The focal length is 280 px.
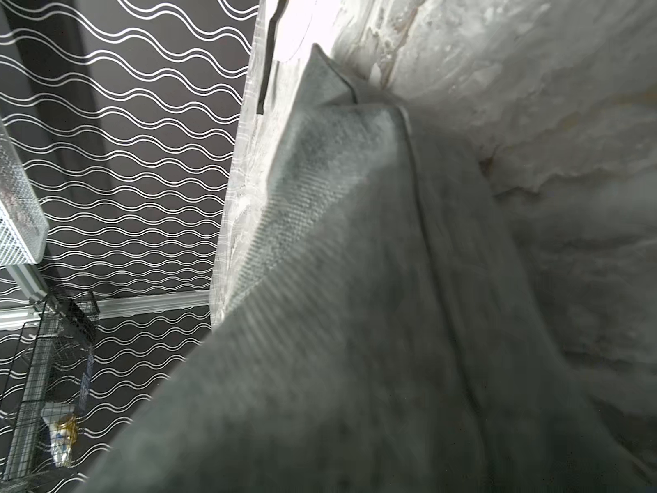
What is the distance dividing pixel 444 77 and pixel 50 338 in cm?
101.0

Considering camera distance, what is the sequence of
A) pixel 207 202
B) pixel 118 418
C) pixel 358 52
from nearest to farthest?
pixel 358 52
pixel 207 202
pixel 118 418

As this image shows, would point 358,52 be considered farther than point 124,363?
No

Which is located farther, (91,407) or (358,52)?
(91,407)

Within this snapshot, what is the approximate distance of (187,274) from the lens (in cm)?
84.6

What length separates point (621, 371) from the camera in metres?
0.077

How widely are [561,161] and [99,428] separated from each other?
38.10 inches

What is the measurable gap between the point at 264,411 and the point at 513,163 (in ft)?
0.359

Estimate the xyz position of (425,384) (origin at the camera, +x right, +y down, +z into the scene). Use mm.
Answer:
(25, 33, 72)

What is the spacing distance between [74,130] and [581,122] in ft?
2.144

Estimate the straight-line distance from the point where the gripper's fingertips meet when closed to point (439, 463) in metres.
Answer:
0.042

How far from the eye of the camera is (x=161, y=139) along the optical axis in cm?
51.6

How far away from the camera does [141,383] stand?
2.501ft

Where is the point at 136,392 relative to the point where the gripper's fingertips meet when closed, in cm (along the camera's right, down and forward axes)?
(-51.3, 31.4, 65.0)

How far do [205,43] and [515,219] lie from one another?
0.500 meters

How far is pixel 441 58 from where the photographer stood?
0.124 meters

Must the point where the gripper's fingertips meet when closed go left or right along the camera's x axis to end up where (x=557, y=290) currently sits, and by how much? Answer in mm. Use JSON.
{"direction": "right", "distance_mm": 73}

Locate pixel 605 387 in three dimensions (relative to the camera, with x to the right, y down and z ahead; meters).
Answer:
(0.080, 0.038, 0.079)

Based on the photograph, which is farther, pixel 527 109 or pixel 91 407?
pixel 91 407

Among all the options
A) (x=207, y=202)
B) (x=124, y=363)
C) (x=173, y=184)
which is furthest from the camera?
(x=124, y=363)

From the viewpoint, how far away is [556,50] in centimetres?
8.7

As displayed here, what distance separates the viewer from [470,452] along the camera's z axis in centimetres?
6.6

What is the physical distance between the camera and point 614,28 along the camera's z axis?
75 millimetres

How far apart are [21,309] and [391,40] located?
1.034 metres

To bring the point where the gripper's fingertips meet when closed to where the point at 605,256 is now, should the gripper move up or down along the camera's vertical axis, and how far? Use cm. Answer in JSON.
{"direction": "up", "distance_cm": 4.6}

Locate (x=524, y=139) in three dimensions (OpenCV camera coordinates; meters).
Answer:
(0.069, -0.035, 0.096)

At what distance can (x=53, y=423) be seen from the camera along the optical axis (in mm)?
550
